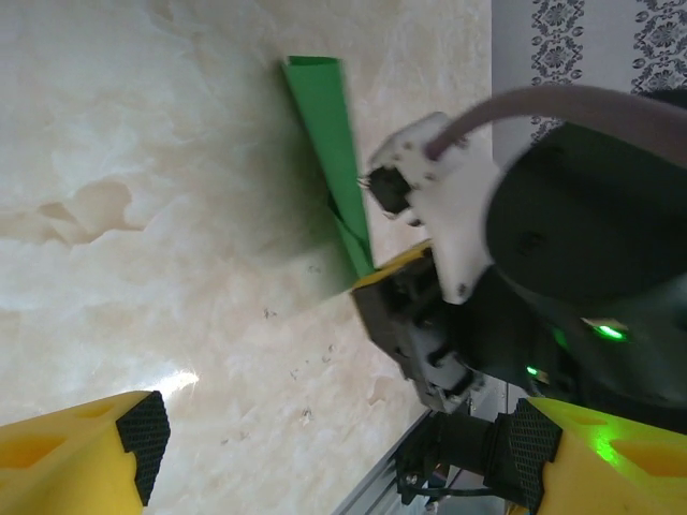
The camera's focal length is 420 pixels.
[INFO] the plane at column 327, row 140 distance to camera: 26.0 cm
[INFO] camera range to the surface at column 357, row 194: 26.6 cm
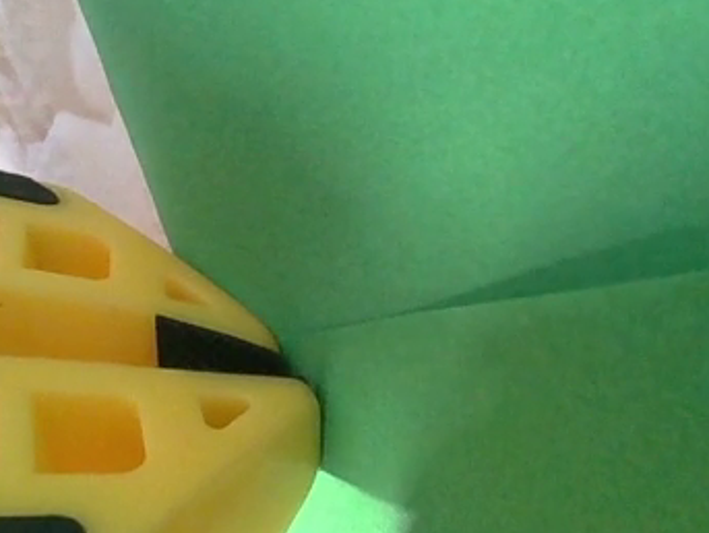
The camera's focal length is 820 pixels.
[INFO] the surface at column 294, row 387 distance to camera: 9.2 cm
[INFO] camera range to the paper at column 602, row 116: 5.9 cm
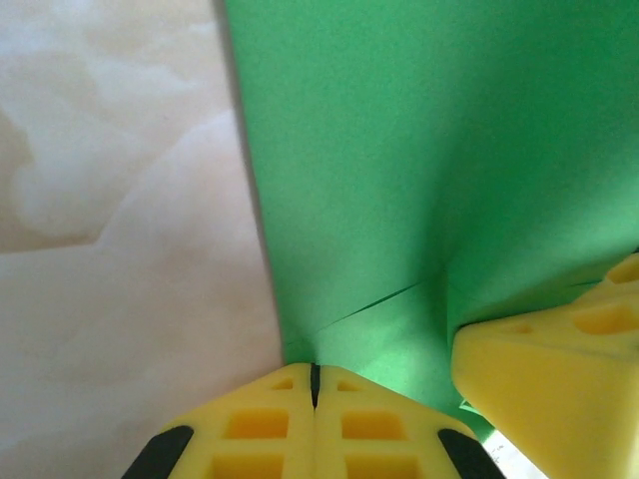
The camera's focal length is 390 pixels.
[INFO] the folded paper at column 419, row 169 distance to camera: 8.7 cm
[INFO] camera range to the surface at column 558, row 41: 8.1 cm
